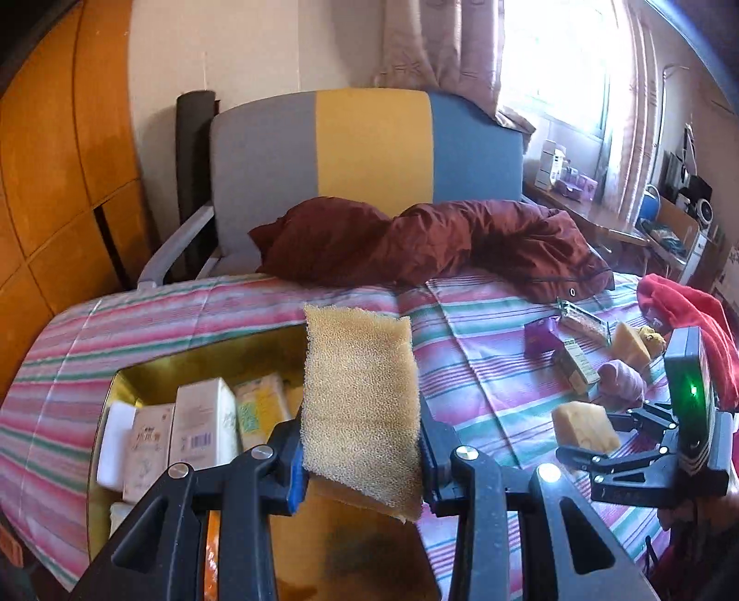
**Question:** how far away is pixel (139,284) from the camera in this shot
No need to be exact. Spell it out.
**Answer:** Fifty-one centimetres.

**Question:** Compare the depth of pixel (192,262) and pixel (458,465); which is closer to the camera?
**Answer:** Pixel (458,465).

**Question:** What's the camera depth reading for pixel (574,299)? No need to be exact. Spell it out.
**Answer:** Forty centimetres.

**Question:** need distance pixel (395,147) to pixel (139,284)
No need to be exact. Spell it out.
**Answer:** Eighty-three centimetres.

